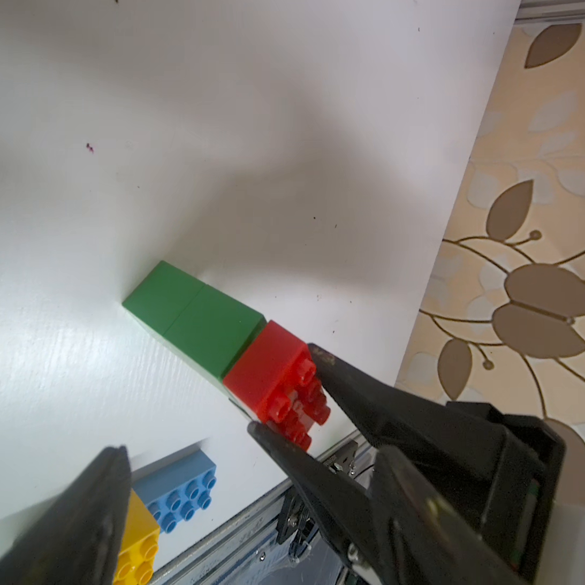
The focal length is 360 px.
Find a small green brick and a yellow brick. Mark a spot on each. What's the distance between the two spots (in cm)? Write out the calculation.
Small green brick: pixel (169, 289), depth ≈ 18.4 cm
Yellow brick: pixel (141, 537), depth ≈ 19.4 cm
Difference in the image plane ≈ 12.8 cm
Depth difference = 19.4 - 18.4 = 1.0 cm
Distance = sqrt(difference in the image plane^2 + depth difference^2) = sqrt(12.8^2 + 1.0^2) = 12.8 cm
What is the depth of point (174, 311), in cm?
17.5
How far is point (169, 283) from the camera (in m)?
0.19
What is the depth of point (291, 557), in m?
0.48
